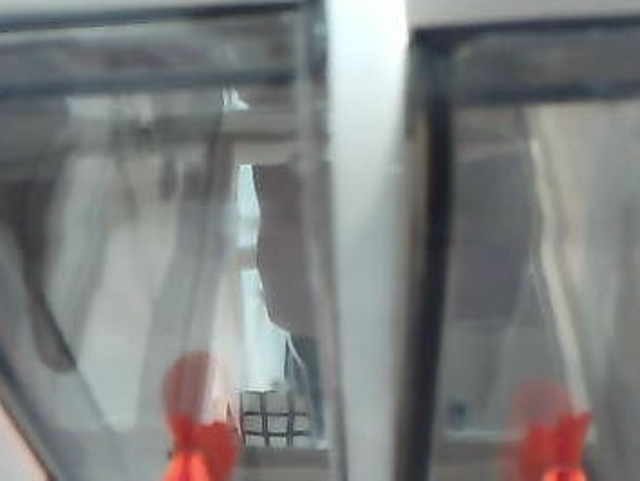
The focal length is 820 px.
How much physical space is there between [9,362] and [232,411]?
1.08 inches

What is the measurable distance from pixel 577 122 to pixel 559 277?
0.063 feet

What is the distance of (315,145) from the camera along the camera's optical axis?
2.93 inches

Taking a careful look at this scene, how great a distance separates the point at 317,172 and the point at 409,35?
1.5 cm

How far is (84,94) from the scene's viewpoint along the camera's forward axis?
0.072 m

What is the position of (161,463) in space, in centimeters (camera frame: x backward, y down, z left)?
(-11.4, 3.1, 2.2)

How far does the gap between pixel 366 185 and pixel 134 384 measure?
0.145ft

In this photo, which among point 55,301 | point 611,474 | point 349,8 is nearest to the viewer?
point 349,8

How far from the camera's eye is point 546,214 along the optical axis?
7.9 centimetres

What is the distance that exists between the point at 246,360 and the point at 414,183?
0.033m

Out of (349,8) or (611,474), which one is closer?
(349,8)

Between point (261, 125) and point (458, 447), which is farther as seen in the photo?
point (458, 447)

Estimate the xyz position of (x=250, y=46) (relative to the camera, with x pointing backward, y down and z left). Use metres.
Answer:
(-0.070, -0.016, 0.006)

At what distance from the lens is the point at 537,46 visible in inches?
2.73

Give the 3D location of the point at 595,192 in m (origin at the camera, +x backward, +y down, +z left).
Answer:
(-0.077, -0.004, -0.026)

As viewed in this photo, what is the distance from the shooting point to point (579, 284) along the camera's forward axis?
0.085m

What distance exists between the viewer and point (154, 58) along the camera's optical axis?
0.071m

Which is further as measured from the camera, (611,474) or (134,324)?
(611,474)

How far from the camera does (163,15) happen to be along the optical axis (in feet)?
0.231

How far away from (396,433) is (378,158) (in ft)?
0.146

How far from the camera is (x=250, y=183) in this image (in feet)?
0.253

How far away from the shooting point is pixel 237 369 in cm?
9.7

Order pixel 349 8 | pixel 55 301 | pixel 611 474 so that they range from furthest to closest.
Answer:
1. pixel 611 474
2. pixel 55 301
3. pixel 349 8
